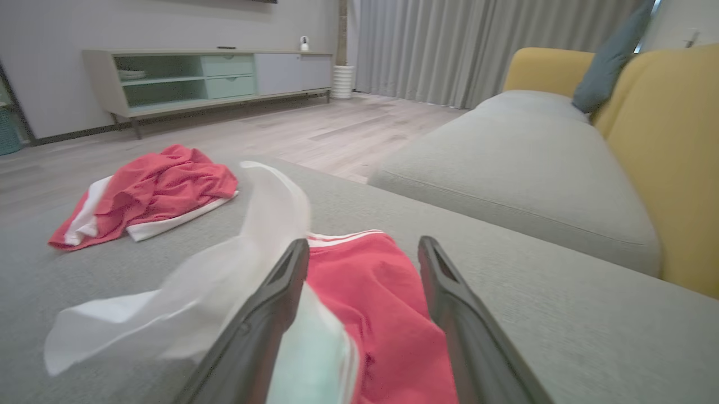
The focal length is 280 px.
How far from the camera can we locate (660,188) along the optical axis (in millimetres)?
545

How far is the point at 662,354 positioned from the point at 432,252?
23.8 cm

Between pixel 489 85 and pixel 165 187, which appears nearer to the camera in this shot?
pixel 165 187

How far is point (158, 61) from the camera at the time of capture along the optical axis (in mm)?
1755

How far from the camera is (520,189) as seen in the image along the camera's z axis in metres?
0.510

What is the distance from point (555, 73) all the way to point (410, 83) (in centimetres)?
181.8

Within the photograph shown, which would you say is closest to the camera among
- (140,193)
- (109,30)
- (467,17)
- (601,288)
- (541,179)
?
(601,288)

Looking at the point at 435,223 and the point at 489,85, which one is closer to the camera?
the point at 435,223

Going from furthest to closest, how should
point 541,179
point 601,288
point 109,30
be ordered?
1. point 109,30
2. point 541,179
3. point 601,288

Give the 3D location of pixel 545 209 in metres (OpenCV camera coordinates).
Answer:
(0.322, -0.026, 0.475)

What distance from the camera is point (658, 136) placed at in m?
0.645

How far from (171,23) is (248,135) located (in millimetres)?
999

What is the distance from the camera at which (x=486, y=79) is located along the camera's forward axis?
10.207 feet

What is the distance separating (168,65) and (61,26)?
1.815ft

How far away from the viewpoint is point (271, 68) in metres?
2.293

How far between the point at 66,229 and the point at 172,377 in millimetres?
238

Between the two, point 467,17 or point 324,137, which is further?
point 467,17

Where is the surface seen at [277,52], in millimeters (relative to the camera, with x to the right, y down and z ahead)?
(-687, -1442, 2294)

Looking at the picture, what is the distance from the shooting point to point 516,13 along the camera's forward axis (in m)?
2.731

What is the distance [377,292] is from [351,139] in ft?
6.184

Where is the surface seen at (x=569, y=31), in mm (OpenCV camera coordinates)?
(2031, -1875, 2574)

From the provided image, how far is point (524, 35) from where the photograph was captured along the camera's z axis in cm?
277.2

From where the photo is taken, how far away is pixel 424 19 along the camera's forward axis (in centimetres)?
317.4
